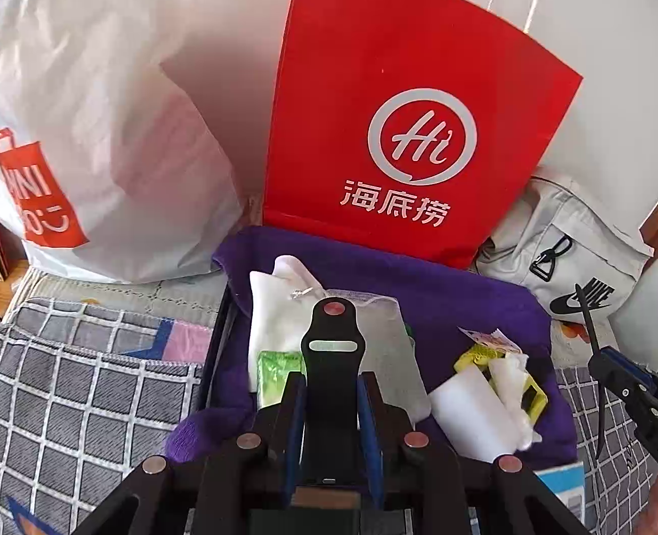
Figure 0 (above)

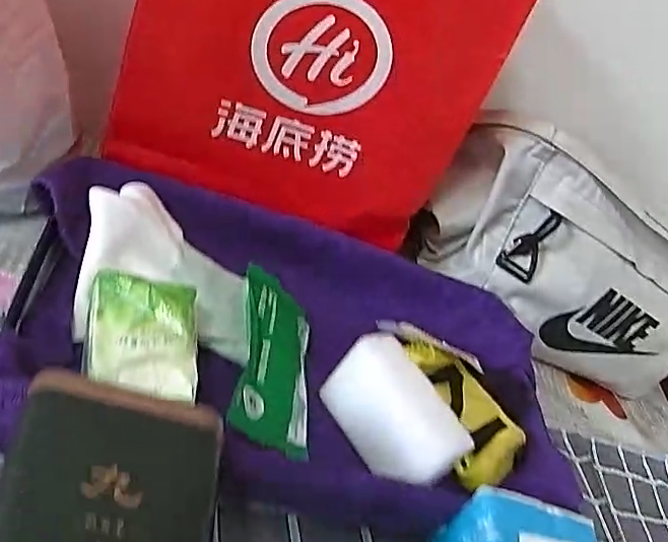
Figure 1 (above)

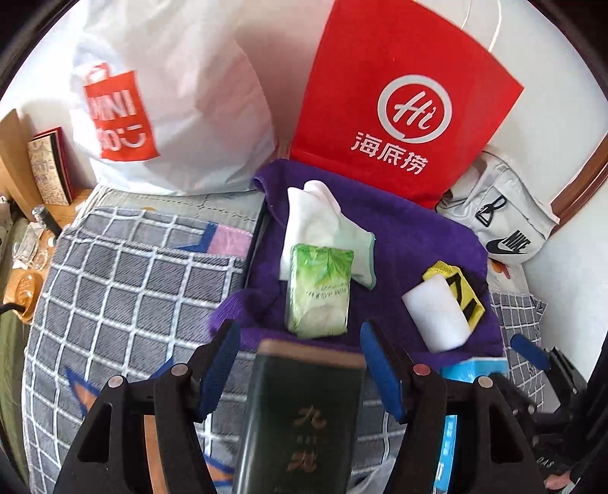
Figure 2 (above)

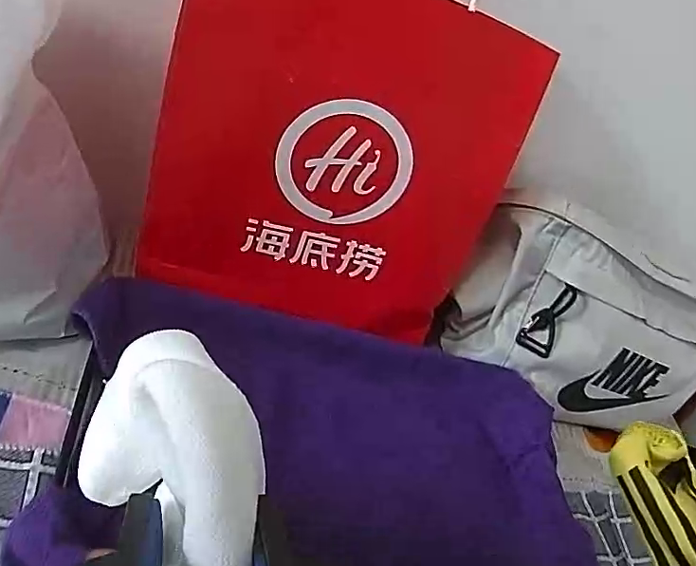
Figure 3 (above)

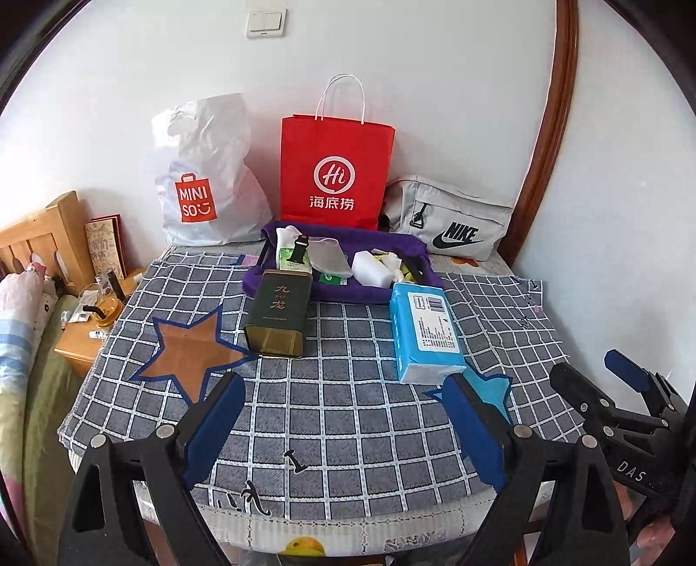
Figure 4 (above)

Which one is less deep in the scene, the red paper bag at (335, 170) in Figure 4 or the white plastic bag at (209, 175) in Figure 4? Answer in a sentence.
It looks like the white plastic bag is nearer.
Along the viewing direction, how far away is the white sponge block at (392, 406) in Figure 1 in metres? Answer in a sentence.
It's about 0.325 m away.
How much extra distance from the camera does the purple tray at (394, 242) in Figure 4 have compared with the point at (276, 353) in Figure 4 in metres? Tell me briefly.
Roughly 0.232 m.
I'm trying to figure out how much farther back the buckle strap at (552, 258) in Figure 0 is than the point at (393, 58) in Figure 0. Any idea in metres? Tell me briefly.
Around 0.129 m deeper.
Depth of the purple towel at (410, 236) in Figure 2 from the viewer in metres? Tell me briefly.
Estimated at 0.304 m.
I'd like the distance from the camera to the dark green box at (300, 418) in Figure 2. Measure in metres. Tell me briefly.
Estimated at 0.125 m.
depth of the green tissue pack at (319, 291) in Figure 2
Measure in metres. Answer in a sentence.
Its depth is about 0.194 m.
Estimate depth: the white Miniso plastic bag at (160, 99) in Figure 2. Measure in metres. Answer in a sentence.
It's roughly 0.114 m from the lens.
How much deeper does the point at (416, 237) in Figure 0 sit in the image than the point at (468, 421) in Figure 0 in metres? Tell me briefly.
Something like 0.093 m.
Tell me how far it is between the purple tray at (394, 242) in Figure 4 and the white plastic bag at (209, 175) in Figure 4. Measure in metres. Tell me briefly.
About 0.424 m, straight-line.
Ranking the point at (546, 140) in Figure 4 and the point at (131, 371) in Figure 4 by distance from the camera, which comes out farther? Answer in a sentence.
The point at (546, 140) in Figure 4 is further away.
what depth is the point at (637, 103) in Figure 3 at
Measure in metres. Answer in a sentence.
The point at (637, 103) in Figure 3 sits about 0.512 m away.
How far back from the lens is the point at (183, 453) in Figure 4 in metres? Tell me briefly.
0.061 m, roughly.
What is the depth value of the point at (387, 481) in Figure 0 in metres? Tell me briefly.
Maybe 0.063 m.
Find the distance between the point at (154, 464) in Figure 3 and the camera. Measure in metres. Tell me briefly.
Roughly 0.111 m from the viewpoint.
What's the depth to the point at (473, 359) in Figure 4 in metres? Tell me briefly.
0.412 m or so.
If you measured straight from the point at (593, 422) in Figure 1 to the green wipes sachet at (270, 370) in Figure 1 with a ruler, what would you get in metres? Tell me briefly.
Approximately 0.331 m.
